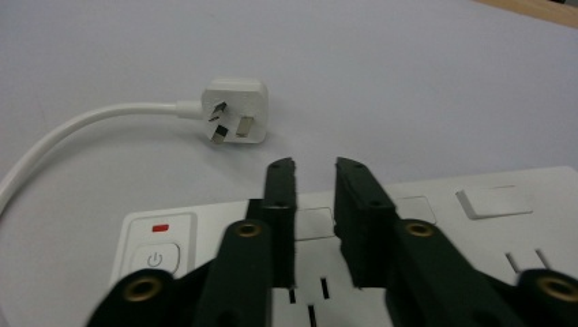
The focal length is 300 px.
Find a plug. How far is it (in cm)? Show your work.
Position in the image: (235, 97)
Edge pixels: (235, 78), (235, 142)
Size in pixels = 142 − 78 = 64 px
Actual size ≈ 3.7 cm
Distance from the camera = focal length × actual size / size in pixels = 300 × 3.7 / 64 = 17.3 cm
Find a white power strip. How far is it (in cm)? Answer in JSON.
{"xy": [505, 214], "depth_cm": 12.8}
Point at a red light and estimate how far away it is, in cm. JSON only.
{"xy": [160, 228], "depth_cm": 12.5}
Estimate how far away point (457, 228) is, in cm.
12.5
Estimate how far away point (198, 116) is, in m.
0.174
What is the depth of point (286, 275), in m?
0.078
